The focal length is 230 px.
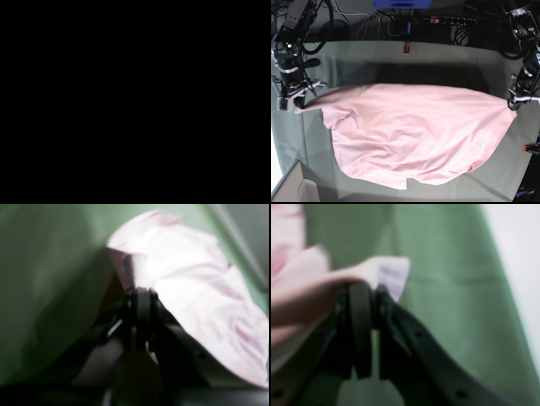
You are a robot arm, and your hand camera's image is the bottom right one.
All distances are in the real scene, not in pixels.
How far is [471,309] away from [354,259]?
0.596 ft

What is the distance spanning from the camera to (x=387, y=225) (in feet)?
1.157

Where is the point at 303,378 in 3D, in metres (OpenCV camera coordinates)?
(-0.029, 0.021, 0.059)

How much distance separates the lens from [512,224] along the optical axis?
42.9 cm

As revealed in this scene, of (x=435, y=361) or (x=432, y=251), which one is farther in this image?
(x=432, y=251)

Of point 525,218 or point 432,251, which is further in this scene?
point 525,218

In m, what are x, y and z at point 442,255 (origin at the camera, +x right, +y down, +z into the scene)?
(0.054, -0.075, 0.361)

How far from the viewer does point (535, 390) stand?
1.029 feet

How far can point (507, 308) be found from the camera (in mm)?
356

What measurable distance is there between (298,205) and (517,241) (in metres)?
0.359

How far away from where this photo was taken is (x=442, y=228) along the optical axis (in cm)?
38.0

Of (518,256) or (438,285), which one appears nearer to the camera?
(438,285)

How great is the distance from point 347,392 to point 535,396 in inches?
9.56

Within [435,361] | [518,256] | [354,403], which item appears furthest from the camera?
[518,256]

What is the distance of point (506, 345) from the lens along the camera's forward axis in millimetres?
332

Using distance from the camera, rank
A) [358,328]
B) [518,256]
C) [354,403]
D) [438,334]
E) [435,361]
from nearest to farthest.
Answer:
[435,361] → [358,328] → [354,403] → [438,334] → [518,256]

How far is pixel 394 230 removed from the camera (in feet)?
1.160

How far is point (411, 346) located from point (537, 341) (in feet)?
1.122

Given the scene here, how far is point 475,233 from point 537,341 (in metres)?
0.191

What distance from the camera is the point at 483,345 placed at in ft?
1.072

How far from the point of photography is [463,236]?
0.385 meters

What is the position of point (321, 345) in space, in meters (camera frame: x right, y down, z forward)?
(-0.029, 0.014, 0.074)
